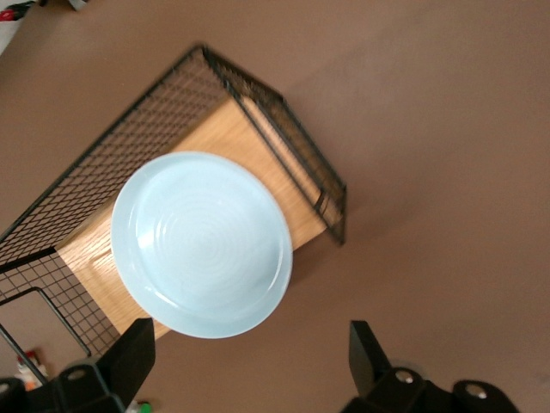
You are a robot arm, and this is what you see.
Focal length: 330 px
Input: Which of the plate located at column 202, row 243 and the surface at column 58, row 275 is at the greater distance from the camera?
Output: the surface at column 58, row 275
Input: Tell me how much more distant the surface at column 4, row 166 is than the surface at column 491, row 285. Roughly is fine.
Output: 124 millimeters
Input: Estimate the distance from the camera to the surface at column 479, row 79. Roughly is fine.
Output: 393 millimeters
Input: distance the surface at column 310, row 356 and the plate located at column 202, row 243
Roughly is fine.
Output: 304 millimeters
Input: How far back from the surface at column 186, row 288 is the surface at column 204, row 348 along the optical axis? Roughly is fine.
Output: 220 millimeters
Input: does the camera sit more than 400 millimeters from the surface at column 310, row 356
(yes/no)
Output: yes
Input: Please compute the straight-line distance between the surface at column 58, row 275 and the surface at column 186, row 288. Roughly is fine.
Output: 384 millimeters
